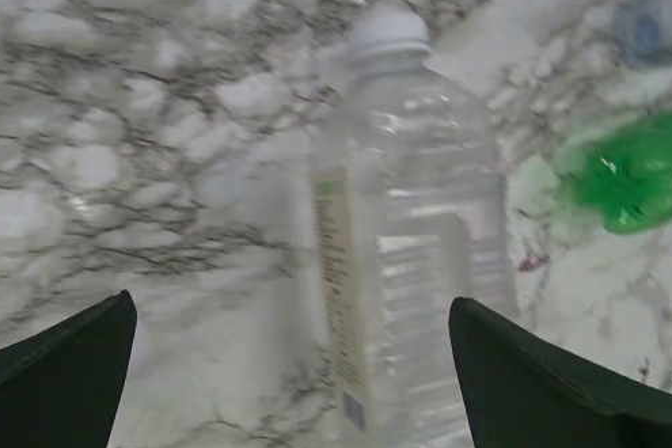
(1) Give the distance from the end effector fingertips to the white cap.
(1) 11.5 cm
(2) 16.1 cm
(3) 8.2 cm
Solution: (2) 16.1 cm
(2) Gripper needs to go left or right to reach the green bottle?
(1) right
(2) left
Solution: (1) right
(3) How far should I advance the hand so its fingertips are level with the green bottle?
(1) 6.8 cm
(2) 13.9 cm
(3) 3.3 cm
Solution: (2) 13.9 cm
